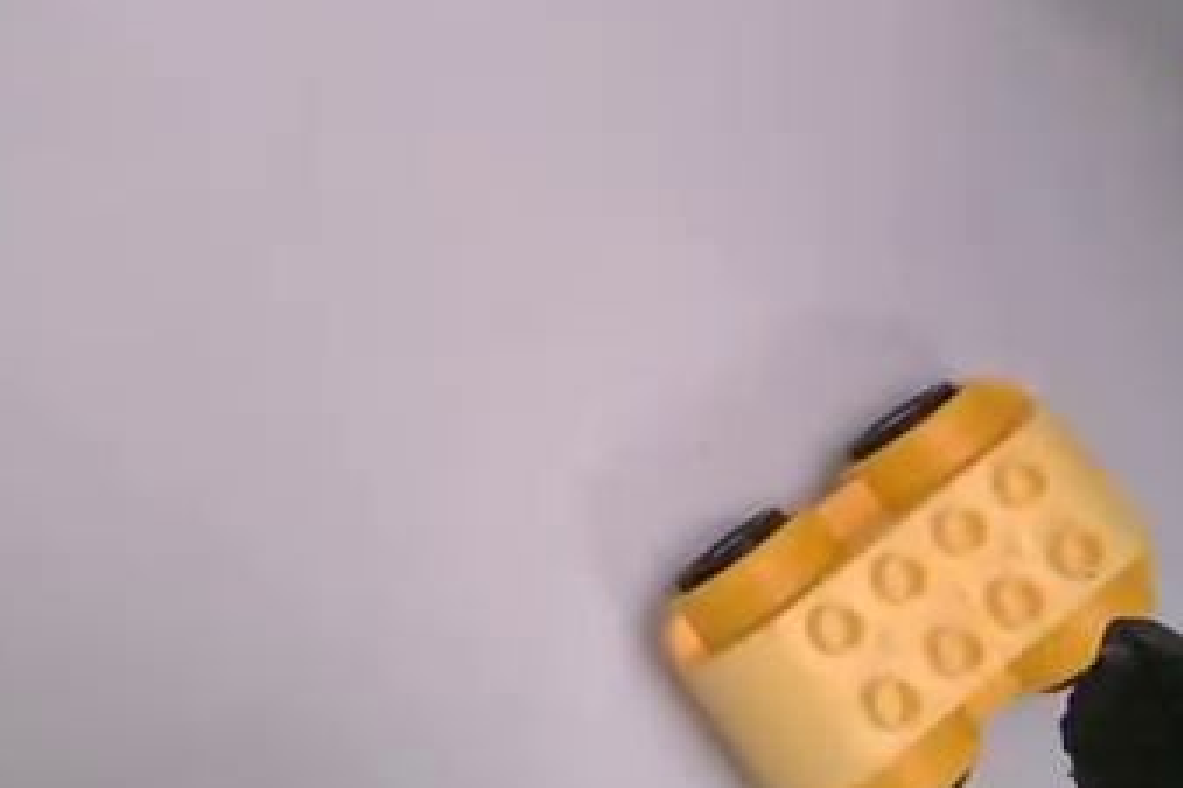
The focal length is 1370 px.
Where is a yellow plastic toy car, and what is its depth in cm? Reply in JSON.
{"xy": [848, 635], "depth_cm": 25.2}
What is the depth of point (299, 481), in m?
0.30
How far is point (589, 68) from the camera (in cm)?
33.5
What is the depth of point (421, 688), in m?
0.28
